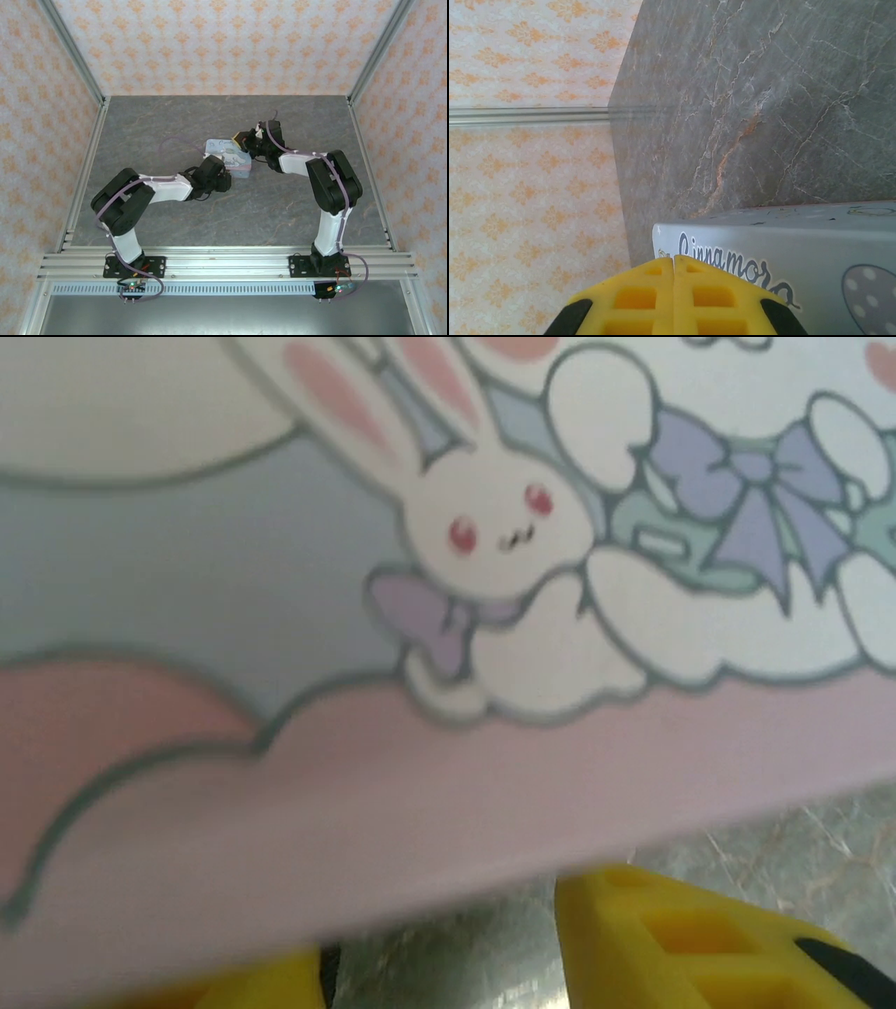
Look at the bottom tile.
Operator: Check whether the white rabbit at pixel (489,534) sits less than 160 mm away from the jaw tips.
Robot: yes
